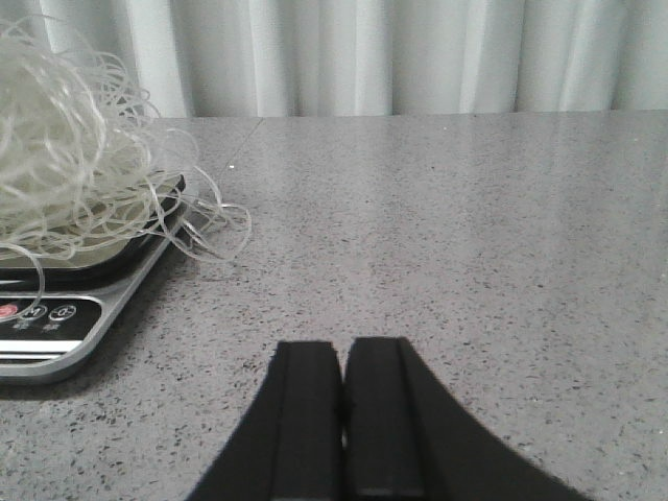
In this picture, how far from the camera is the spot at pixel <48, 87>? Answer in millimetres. 301
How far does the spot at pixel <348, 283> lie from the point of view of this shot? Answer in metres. 0.305
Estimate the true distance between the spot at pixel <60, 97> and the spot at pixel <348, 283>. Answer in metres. 0.201
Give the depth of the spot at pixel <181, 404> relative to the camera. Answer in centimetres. 22.2
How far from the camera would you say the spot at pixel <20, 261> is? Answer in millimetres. 268
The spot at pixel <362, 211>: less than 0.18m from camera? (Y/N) N
